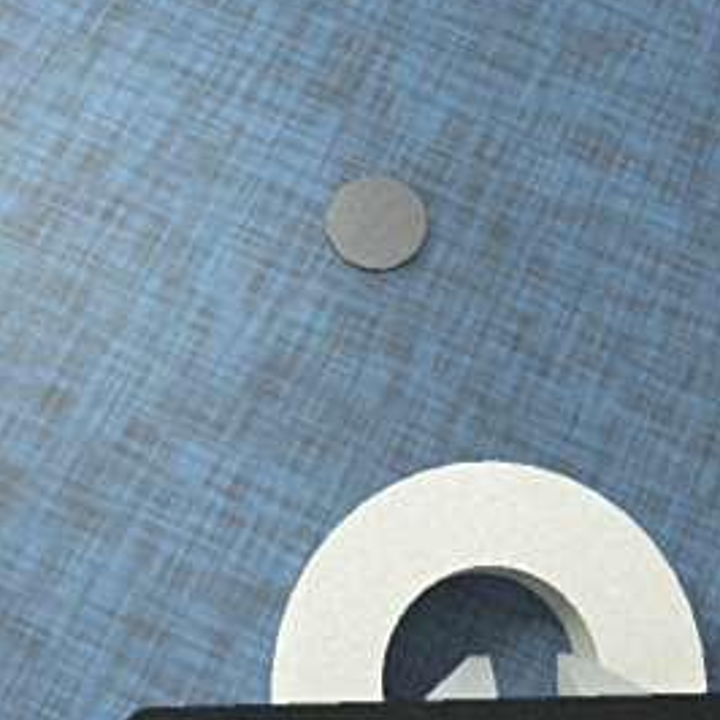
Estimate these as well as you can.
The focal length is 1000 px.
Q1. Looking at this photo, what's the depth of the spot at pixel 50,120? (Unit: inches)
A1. 7.5 inches

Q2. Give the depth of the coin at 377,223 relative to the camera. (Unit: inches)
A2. 7.2 inches

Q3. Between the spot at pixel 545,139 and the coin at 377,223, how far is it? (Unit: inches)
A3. 1.5 inches

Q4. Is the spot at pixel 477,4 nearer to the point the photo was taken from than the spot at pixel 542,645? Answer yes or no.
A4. no

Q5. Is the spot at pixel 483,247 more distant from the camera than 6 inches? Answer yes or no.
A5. yes

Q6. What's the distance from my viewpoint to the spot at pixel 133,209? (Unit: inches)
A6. 7.3 inches

